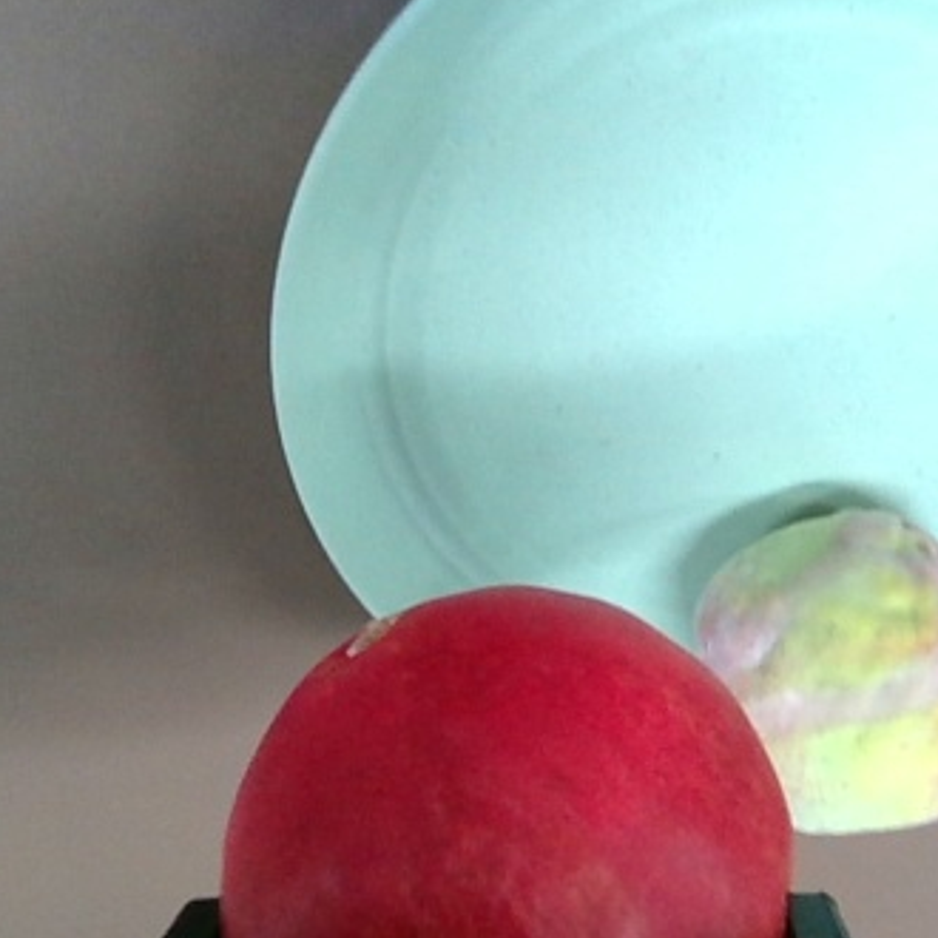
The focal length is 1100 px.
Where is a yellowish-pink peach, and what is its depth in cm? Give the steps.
Position in the image: (839, 669)
Opposite edges: (803, 522), (881, 830)
Size in pixels = sqrt((881 - 803)^2 + (830 - 522)^2) = 318 px
Physical size ≈ 7.3 cm
Depth = focal length * physical size / size in pixels = 1100 * 7.3 / 318 = 25.3 cm
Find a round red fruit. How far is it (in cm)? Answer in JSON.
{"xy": [507, 885], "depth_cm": 11.0}
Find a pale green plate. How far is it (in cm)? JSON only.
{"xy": [805, 277], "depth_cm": 24.7}
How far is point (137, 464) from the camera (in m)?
0.27
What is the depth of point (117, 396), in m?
0.26
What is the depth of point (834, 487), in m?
0.28
